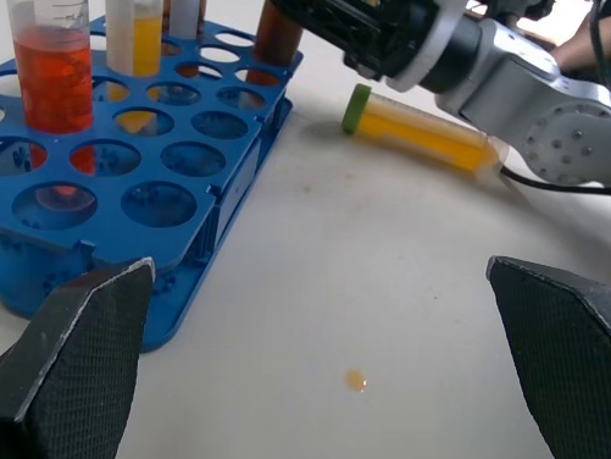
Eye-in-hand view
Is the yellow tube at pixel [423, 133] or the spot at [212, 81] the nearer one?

the spot at [212, 81]

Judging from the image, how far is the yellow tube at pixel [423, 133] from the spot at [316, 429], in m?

0.24 metres

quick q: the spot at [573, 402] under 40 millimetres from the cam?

no

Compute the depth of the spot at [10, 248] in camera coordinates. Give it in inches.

8 inches

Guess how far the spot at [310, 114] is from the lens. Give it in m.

0.37 metres

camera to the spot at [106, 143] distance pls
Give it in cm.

20 centimetres

